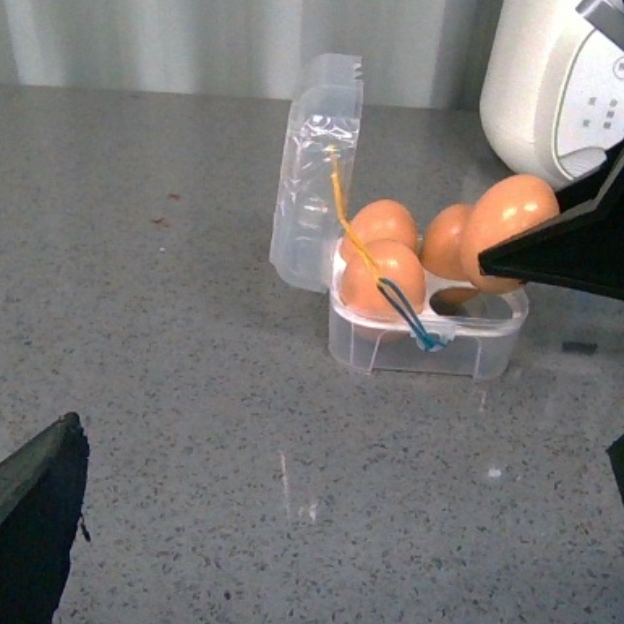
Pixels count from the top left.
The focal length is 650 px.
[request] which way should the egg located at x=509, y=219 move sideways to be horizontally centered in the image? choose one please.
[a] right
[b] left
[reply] b
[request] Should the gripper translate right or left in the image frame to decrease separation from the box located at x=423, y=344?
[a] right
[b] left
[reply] a
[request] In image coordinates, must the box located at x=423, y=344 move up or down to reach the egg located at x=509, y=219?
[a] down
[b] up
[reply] b
